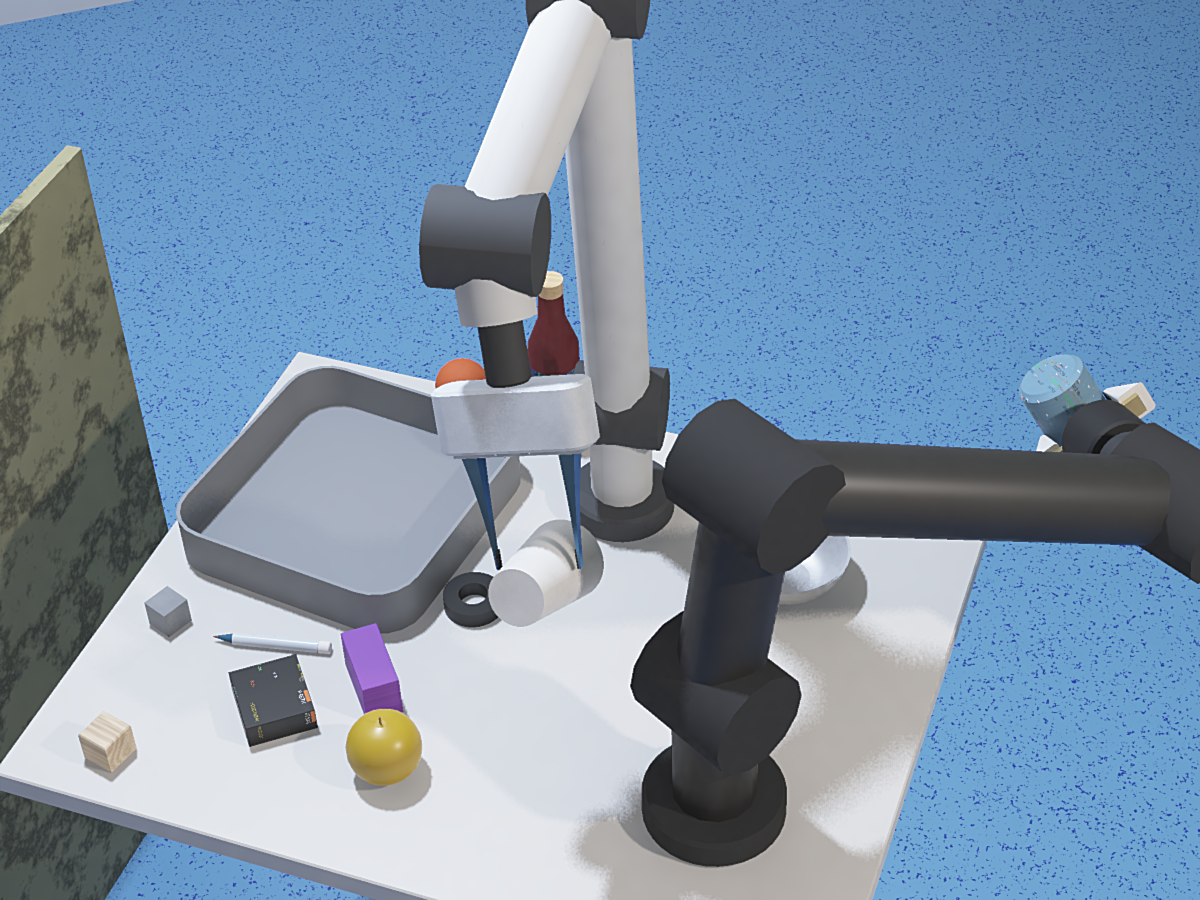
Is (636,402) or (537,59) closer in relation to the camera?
(537,59)

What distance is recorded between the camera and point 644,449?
92.12 inches

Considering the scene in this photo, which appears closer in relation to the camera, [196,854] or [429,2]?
[196,854]

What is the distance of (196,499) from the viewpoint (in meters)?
2.42

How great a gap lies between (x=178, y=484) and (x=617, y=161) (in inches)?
75.01

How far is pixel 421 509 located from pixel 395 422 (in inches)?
6.23

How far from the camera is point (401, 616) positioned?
230.2cm

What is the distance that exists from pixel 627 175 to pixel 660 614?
1.722 feet

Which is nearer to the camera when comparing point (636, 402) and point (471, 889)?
point (471, 889)

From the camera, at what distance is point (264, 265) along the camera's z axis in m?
4.20

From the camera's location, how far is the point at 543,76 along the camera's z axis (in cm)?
185.1

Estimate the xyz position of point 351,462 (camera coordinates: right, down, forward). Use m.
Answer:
(-0.294, 0.015, 2.514)

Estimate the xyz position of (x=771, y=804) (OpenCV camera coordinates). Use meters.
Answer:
(0.168, 0.347, 2.080)

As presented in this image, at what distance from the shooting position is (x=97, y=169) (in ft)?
14.66

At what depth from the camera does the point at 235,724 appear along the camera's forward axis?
2.22 m

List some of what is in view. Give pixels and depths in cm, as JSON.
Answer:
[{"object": "bin", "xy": [340, 502], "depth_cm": 246.3}, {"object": "marker", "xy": [277, 642], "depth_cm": 229.0}]

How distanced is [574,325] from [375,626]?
1.85 meters

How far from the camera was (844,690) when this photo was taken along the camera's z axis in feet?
7.33
